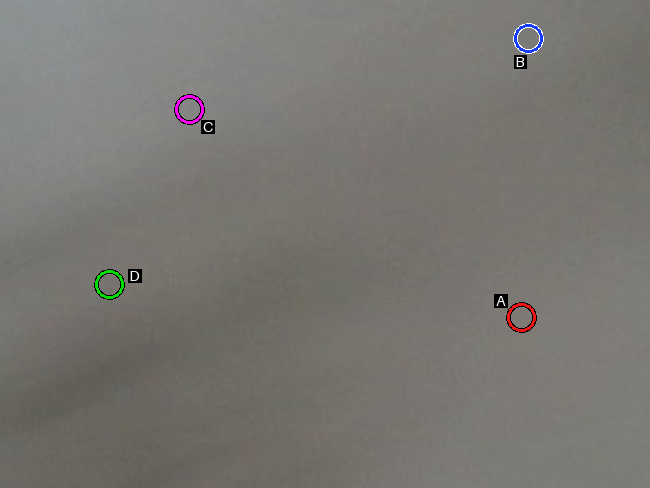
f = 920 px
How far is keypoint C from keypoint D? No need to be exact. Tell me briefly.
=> About 11 cm, straight-line.
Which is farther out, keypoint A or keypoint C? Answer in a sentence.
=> Keypoint A sits farther back.
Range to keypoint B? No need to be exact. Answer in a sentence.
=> It's about 53 cm away.
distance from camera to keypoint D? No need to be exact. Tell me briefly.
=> 50 cm, roughly.
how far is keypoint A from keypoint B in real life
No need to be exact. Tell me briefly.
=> Estimated: 17 cm.
